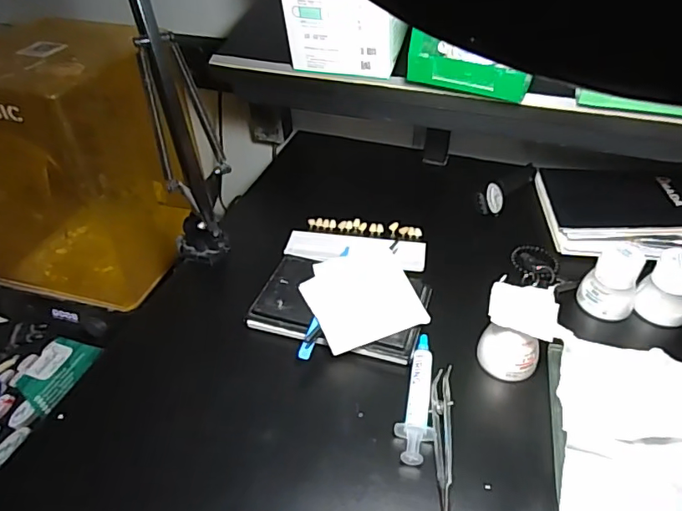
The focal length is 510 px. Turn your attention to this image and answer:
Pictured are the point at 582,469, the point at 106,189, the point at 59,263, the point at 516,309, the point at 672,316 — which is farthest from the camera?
the point at 59,263

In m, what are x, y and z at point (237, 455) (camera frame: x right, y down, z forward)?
(-0.075, 0.147, 0.382)

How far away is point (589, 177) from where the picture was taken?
2.081 feet

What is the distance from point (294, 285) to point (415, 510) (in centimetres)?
22.3

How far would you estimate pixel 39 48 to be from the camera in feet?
1.898

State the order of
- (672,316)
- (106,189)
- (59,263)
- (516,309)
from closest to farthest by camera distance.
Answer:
(516,309) < (672,316) < (106,189) < (59,263)

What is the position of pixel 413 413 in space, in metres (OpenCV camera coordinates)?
(0.056, 0.122, 0.396)

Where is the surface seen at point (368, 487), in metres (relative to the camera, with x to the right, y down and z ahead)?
(0.020, 0.166, 0.371)

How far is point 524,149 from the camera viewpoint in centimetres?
70.7

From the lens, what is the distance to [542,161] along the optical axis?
2.213ft

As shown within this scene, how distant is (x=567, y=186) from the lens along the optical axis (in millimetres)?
618

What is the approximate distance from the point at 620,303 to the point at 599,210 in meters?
0.141

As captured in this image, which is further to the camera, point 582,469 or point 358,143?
point 358,143

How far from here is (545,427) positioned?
40.2 centimetres

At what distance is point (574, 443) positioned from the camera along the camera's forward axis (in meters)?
0.367

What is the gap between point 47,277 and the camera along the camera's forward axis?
0.705m

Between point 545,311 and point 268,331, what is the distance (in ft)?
0.782

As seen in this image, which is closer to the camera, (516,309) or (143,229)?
(516,309)

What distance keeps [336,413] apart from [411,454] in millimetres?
69

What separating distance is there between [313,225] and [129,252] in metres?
0.274

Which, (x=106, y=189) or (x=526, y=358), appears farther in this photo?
(x=106, y=189)

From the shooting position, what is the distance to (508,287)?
1.393ft

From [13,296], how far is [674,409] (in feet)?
2.562
